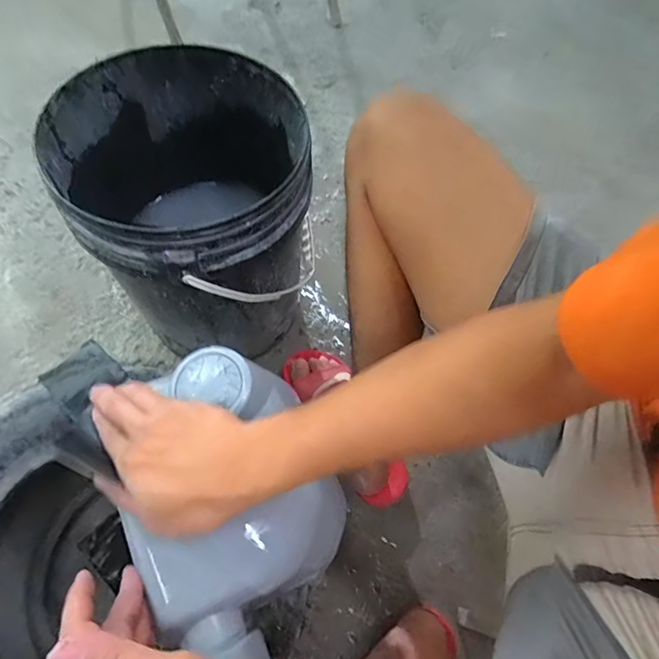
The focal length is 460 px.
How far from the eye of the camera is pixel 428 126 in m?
0.423

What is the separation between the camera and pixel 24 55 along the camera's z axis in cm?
112.4

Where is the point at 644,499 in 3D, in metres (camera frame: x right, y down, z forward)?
(0.227, 0.123, 0.332)

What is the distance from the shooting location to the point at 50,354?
29.98 inches

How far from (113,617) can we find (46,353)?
0.571m

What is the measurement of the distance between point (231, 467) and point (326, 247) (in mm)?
625

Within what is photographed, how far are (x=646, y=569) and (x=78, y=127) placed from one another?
0.709 metres

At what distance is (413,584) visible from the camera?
64.5cm

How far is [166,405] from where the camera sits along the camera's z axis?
0.362 meters

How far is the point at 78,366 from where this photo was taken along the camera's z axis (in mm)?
514

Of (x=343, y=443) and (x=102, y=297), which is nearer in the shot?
(x=343, y=443)

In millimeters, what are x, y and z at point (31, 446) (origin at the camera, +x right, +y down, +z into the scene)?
(-313, 122, 482)

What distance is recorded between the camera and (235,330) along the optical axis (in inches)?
26.28

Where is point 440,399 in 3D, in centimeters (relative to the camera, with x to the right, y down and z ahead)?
(7.1, 4.4, 29.2)

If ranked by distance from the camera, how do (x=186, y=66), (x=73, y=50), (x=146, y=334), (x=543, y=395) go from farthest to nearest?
(x=73, y=50) → (x=146, y=334) → (x=186, y=66) → (x=543, y=395)

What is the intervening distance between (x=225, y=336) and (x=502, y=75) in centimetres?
123.7

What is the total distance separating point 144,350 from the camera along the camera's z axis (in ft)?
2.540

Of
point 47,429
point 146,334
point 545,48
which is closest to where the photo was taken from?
point 47,429

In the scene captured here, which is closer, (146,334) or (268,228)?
(268,228)

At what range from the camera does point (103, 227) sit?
1.493 ft

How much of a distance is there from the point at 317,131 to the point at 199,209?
0.451 m

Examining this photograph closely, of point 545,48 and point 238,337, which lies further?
point 545,48

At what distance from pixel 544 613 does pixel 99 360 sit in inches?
19.34
